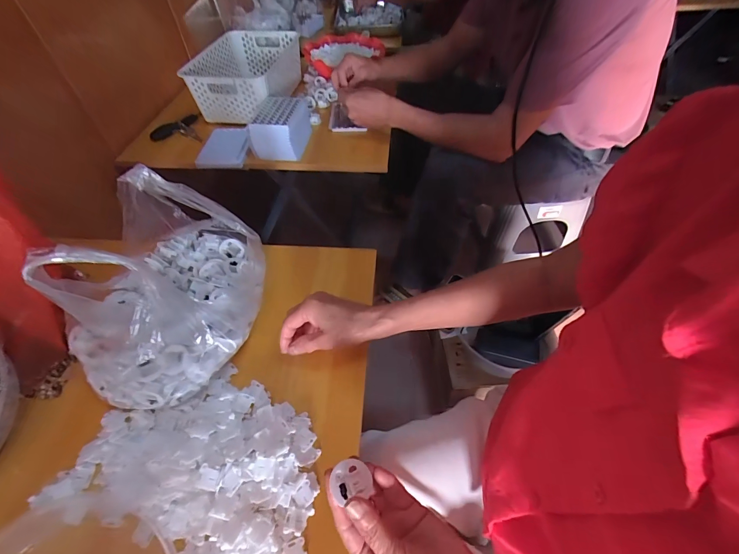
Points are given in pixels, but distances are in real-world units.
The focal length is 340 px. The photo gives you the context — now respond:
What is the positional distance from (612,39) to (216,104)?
0.79 meters

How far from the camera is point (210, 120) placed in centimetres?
83.9

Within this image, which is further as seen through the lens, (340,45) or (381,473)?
(340,45)

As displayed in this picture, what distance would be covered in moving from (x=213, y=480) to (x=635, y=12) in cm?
88.9

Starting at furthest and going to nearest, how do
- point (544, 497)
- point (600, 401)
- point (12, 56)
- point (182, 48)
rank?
point (182, 48) → point (12, 56) → point (544, 497) → point (600, 401)

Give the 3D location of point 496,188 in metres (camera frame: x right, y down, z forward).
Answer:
(0.268, -0.188, 0.727)

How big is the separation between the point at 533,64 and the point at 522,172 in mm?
213

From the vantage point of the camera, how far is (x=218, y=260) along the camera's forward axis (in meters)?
0.47

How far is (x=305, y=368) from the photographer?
1.435ft

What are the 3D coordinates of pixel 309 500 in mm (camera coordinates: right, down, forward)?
(-59, 222, 340)

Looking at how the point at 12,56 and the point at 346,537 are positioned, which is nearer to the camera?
the point at 346,537

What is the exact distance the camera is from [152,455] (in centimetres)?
35.8

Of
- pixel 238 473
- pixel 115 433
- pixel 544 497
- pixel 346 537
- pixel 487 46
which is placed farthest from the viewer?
pixel 487 46

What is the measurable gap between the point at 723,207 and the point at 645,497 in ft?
0.56

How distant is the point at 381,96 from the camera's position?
69.3 cm

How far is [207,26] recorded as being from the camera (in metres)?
0.93

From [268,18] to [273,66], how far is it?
131 mm

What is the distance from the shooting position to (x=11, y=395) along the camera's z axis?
1.283ft

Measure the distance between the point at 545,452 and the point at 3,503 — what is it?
589 millimetres

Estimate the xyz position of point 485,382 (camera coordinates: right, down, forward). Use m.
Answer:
(0.251, 0.230, 0.744)

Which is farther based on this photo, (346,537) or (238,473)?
(238,473)

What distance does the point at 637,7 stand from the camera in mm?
558

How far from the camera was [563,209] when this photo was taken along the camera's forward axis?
37.39 inches
